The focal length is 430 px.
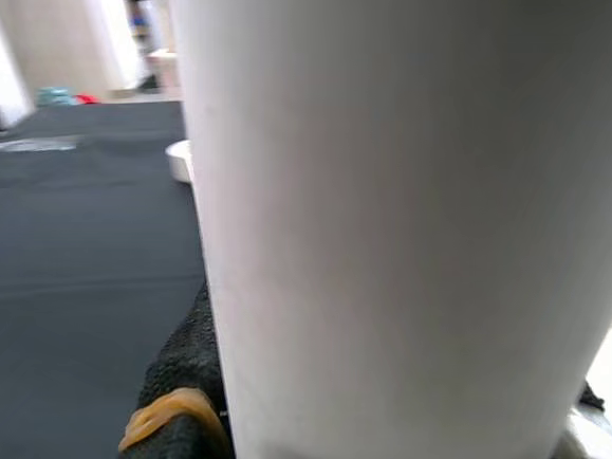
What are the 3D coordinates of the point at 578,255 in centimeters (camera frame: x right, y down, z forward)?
(2.9, 0.3, 4.5)

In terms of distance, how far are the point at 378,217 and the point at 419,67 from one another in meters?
0.014

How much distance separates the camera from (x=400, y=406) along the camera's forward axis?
5.4 cm

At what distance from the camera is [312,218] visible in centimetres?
4.5

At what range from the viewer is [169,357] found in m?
0.064

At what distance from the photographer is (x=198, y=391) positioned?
0.062 m

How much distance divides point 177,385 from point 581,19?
63mm

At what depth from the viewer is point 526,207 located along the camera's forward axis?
0.042 m

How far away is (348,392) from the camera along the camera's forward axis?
0.054 metres

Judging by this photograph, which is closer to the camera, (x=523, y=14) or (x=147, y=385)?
(x=523, y=14)

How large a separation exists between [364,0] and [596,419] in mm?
68

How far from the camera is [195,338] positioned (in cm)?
6.7

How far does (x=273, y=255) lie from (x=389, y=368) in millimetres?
20

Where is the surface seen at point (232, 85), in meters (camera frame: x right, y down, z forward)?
(-0.007, -0.014, 0.043)

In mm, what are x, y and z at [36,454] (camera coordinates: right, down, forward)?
(-136, 113, 214)

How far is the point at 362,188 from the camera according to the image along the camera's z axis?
0.042 meters

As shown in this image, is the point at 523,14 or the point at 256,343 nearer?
the point at 523,14

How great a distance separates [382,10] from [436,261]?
24 mm

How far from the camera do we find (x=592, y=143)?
0.040 metres

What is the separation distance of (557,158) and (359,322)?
0.026 m
